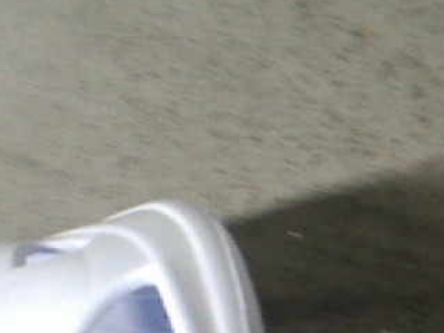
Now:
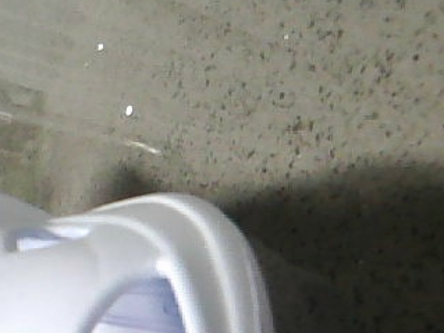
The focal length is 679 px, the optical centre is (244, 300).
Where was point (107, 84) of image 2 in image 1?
out of view
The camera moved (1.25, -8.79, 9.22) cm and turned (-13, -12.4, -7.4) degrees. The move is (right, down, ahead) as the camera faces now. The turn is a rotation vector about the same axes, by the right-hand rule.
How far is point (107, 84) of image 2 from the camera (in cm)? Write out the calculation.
Match in image 1: out of view, so can't triangulate
Depth ~ 41.0 cm
